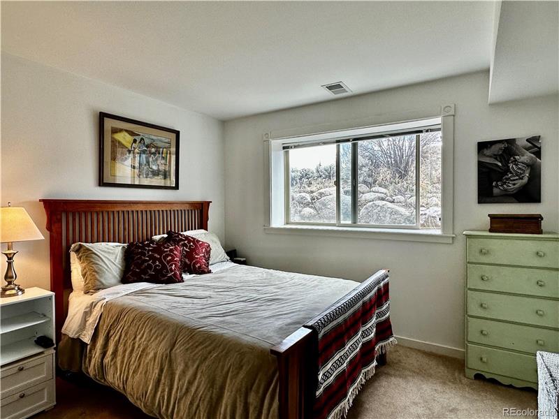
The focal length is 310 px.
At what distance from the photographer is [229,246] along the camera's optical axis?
418 cm

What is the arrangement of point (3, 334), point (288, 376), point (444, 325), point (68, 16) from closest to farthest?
point (288, 376) < point (68, 16) < point (3, 334) < point (444, 325)

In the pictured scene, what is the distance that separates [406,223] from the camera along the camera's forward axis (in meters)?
3.20

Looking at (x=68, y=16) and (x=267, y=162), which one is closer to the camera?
(x=68, y=16)

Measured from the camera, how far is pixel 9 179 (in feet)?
7.48

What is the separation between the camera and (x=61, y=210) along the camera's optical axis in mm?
2477

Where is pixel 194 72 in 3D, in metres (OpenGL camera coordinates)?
(-0.71, 1.15, -2.61)

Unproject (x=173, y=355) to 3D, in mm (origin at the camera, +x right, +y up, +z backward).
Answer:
(-578, -799, -1693)

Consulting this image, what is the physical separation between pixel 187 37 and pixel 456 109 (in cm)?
227

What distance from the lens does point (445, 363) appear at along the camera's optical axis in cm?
262

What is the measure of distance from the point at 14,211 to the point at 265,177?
2.41m

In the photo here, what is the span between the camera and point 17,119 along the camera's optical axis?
2.32 m

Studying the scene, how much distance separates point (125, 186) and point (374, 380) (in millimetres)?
2797

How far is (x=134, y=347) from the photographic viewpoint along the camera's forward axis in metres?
1.89

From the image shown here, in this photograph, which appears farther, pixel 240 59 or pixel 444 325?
pixel 444 325

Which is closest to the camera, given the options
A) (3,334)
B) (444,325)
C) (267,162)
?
(3,334)

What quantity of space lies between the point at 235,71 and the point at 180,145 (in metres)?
1.31

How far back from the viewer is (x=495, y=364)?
7.51ft

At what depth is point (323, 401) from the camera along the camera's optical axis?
149 cm

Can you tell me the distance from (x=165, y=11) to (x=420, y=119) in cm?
226

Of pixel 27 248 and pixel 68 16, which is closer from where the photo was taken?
pixel 68 16

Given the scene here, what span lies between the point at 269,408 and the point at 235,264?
6.93 feet

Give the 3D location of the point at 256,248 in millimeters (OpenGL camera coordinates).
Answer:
(-298, -493, -3945)
